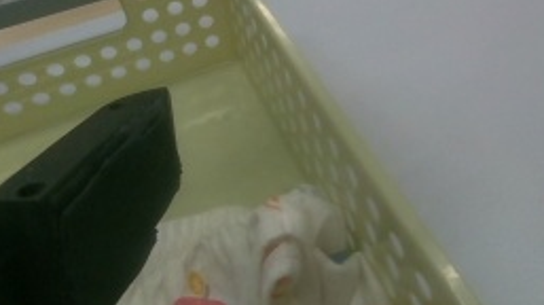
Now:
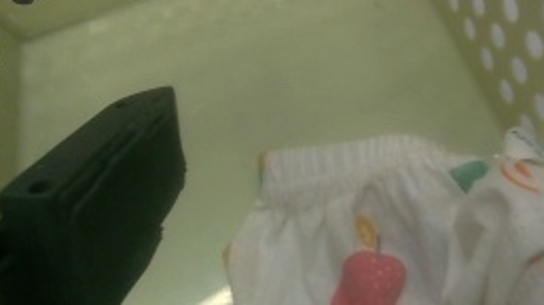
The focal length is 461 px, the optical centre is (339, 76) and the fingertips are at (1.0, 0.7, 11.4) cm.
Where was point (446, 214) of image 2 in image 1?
[251, 254]
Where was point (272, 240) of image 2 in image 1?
out of view
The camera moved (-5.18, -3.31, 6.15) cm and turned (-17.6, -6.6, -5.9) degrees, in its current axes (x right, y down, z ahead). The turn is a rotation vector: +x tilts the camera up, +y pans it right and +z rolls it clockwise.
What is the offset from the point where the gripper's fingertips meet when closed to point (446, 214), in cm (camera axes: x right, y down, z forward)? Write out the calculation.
Same point in image 1: (251, 254)
Lens distortion: small
Without the rotation = (251, 254) rotated by (17.6, 6.6, 5.9) degrees = (300, 96)
Disparity in x = 300 - 446 = -146 px
Pixels from centre = 300 - 339 = -39 px
Depth = (focal length × move right - pixels from centre × move ahead) / disparity = (461 × (-5.18) - (-39) × 6.15) / (-146) = (-2387.98 - (-239.85)) / (-146) = -2148.13 / (-146) = 14.7 cm
Right of the camera = (x - centre x) × depth / focal length = (446 - 339) × 14.7 / 461 = 3.4 cm
Down from the camera = (y - centre y) × depth / focal length = (214 - 76) × 14.7 / 461 = 4.4 cm
From the fingertips = (right, down, depth) - fingertips = (3.4, 4.4, 14.7) - (1.0, 0.7, 11.4) = (2.4, 3.7, 3.3) cm
Would the fingertips close on that exact spot? no
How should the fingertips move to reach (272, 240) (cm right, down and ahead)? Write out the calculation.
Same point in image 1: out of view, so can't triangulate
Depth ≈ 16.3 cm
Right of the camera = (x - centre x) × depth / focal length = (272 - 339) × 16.3 / 461 = -2.4 cm
Down from the camera = (y - centre y) × depth / focal length = (240 - 76) × 16.3 / 461 = 5.8 cm
From the fingertips = (right, down, depth) - fingertips = (-2.4, 5.8, 16.3) - (1.0, 0.7, 11.4) = (-3.4, 5.1, 4.9) cm
Would the fingertips close on that exact spot? no
